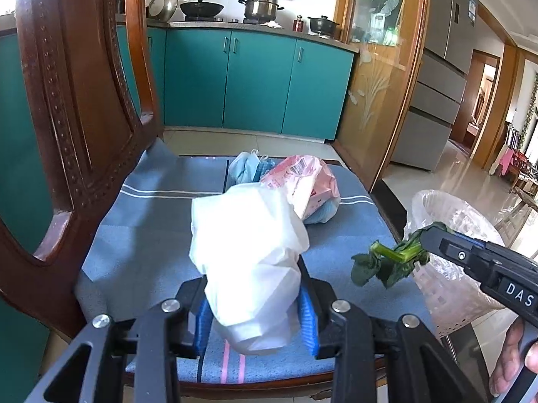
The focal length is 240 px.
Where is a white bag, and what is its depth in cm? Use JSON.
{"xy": [248, 235], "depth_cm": 9.2}
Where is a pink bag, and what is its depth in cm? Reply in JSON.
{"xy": [308, 182], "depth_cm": 27.7}
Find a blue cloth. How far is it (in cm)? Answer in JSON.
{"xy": [137, 263], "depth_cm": 24.8}
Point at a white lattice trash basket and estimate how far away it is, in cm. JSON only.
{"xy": [430, 204], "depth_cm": 37.8}
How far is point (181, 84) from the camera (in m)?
1.380
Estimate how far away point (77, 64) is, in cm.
16.0
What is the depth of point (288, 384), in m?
0.170
